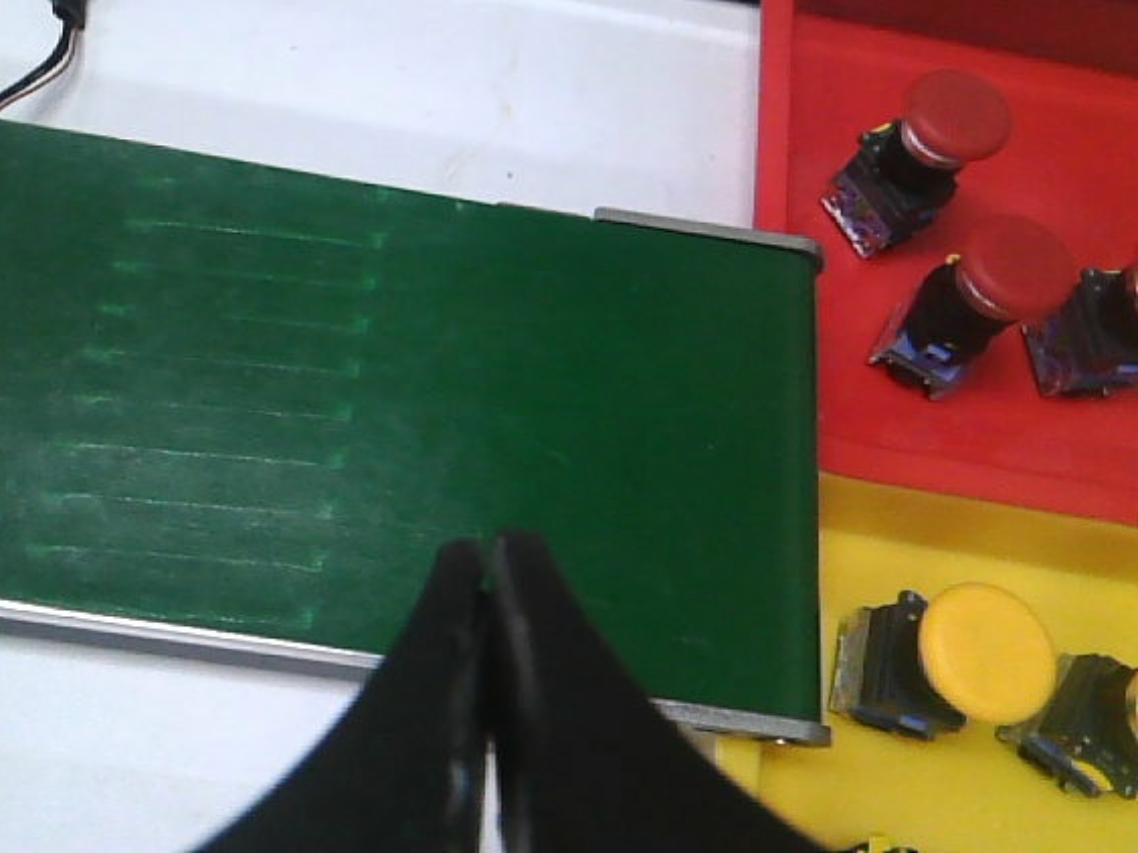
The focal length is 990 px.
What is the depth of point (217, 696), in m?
0.326
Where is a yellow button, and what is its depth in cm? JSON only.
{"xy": [983, 641], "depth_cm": 27.9}
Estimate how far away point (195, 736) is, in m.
0.320
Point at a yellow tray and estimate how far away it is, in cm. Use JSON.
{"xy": [957, 793], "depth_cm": 33.4}
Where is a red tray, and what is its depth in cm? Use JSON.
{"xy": [862, 15], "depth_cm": 46.3}
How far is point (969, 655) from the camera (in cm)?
27.7
